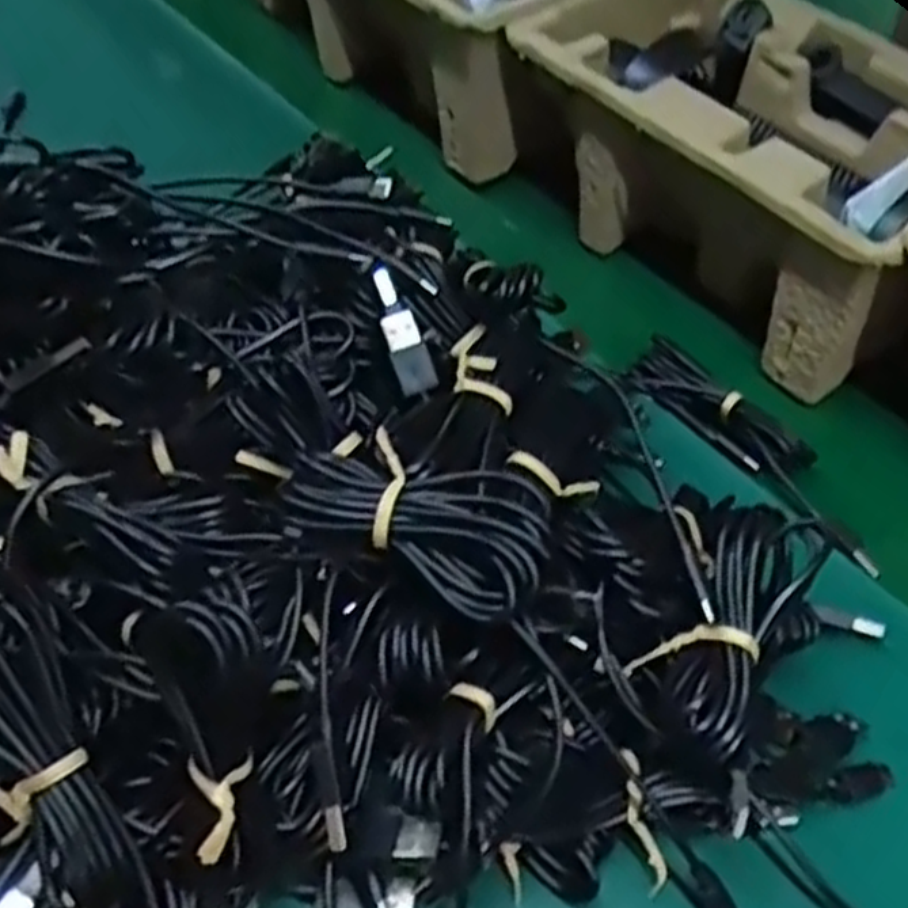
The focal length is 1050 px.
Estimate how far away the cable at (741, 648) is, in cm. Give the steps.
Edge pixels: (760, 504), (683, 746)
Physical span ≈ 8.2 cm
Span in the image = √((760 − 683)² + (746 − 504)²) = 254 px
Distance = focal length × physical span / span in the image = 1050 × 8.2 / 254 = 33.9 cm
